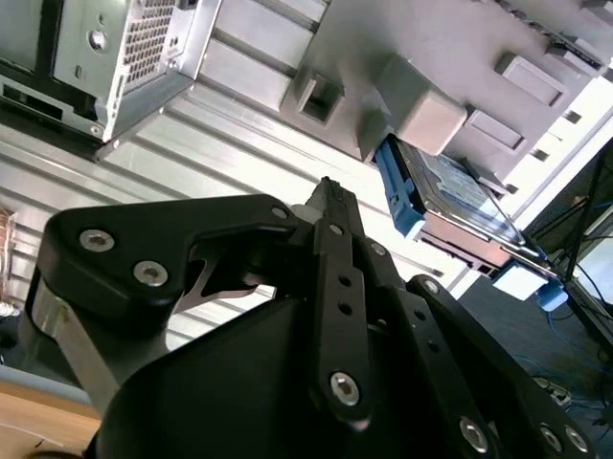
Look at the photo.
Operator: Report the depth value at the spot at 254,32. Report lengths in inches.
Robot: The spot at 254,32 lies at roughly 11.8 in from the camera.
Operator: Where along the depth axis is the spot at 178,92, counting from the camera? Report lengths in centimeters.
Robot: The z-distance from the camera to the spot at 178,92 is 27.9 cm.
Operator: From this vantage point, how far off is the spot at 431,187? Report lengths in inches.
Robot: From the viewpoint of this photo, the spot at 431,187 is 9.4 in away.
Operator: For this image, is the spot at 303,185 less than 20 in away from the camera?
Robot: Yes.
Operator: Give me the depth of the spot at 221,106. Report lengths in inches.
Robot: In camera coordinates, the spot at 221,106 has a depth of 13.1 in.
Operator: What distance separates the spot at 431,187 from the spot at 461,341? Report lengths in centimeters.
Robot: Going straight from the spot at 431,187 to the spot at 461,341 covers 15.3 cm.
